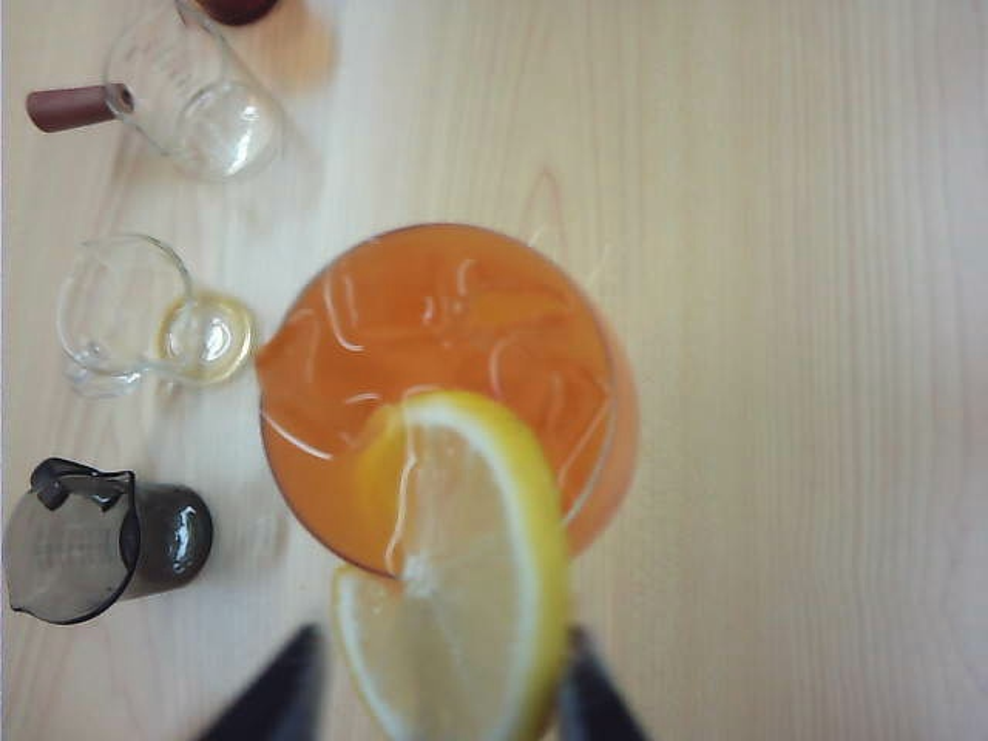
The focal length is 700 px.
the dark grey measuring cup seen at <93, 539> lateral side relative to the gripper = left
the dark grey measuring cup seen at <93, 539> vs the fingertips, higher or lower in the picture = higher
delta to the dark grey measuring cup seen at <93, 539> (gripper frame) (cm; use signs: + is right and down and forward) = [-17, 13, 17]
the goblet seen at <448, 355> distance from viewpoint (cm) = 12
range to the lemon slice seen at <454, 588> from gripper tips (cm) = 2
